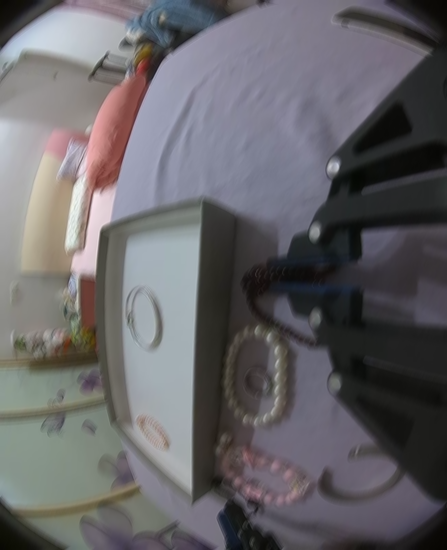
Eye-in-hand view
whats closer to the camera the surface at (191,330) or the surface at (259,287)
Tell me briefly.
The surface at (259,287).
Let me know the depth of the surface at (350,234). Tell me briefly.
65 mm from the camera.
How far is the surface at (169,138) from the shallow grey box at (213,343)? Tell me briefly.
Best guess: 234 mm.
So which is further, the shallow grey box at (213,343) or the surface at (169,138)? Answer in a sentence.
The surface at (169,138) is more distant.
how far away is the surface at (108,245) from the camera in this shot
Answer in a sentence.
It's about 255 mm away.
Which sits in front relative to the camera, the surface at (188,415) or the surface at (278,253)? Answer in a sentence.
It looks like the surface at (278,253) is nearer.
